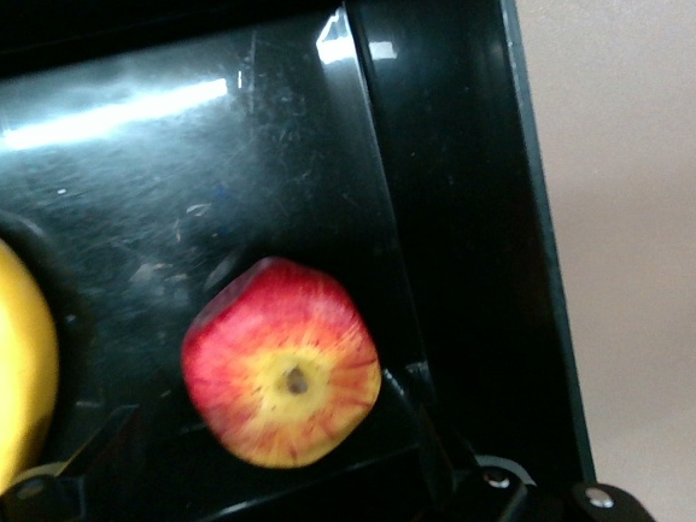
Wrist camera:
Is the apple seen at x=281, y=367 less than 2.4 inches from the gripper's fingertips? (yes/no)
yes
